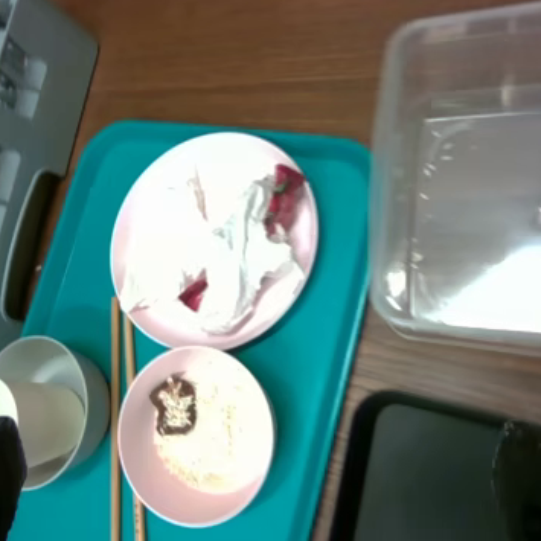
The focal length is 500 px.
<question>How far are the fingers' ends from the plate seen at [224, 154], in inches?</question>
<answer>The gap is 14.0 inches.</answer>
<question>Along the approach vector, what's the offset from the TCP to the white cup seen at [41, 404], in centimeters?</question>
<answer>Roughly 22.1 centimeters ahead of the tips.</answer>
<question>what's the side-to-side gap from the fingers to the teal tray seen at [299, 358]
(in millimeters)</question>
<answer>About 31 millimeters right.</answer>
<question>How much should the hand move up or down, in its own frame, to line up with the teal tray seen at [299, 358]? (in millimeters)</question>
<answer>Move the gripper 151 millimeters down.</answer>
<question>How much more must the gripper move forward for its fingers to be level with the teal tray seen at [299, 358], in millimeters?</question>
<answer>242 millimeters in the pointing direction.</answer>
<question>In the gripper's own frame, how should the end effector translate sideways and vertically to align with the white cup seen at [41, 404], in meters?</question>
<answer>The gripper should go 0.163 meters left and 0.179 meters down.</answer>
